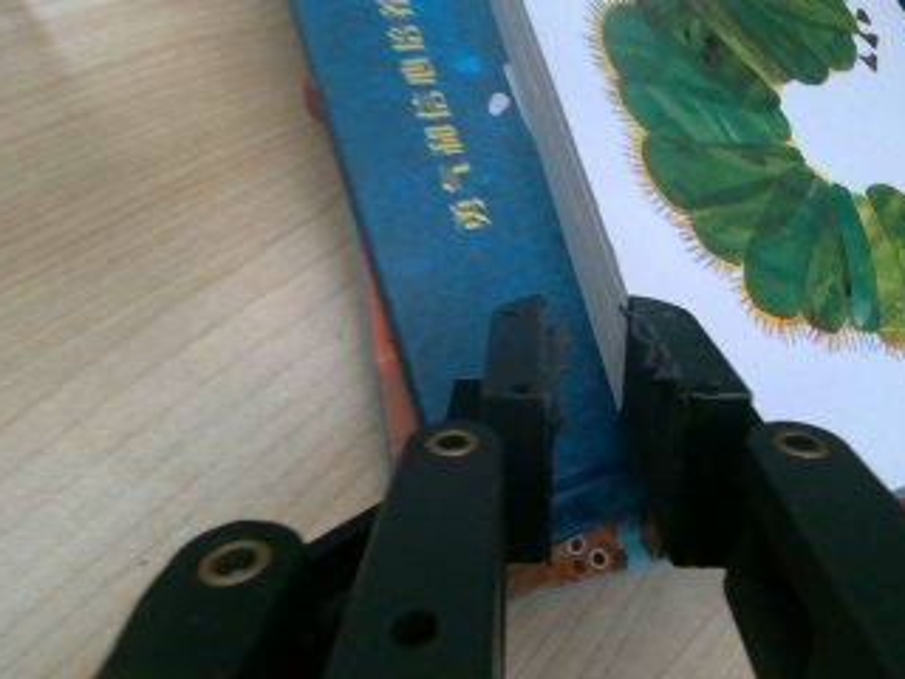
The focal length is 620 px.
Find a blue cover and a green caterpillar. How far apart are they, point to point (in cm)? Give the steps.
Blue cover: at (453, 207), depth: about 12.8 cm
Green caterpillar: at (852, 264), depth: about 13.1 cm
Difference across the image: about 8.6 cm
Depth difference = 13.1 - 12.8 = 0.3 cm
Total distance = sqrt(difference across the image^2 + depth difference^2) = sqrt(8.6^2 + 0.3^2) = 8.6 cm
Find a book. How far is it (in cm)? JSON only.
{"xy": [787, 193], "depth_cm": 13.4}
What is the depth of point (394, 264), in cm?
12.0
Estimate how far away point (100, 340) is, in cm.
12.6
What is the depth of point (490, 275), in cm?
12.6
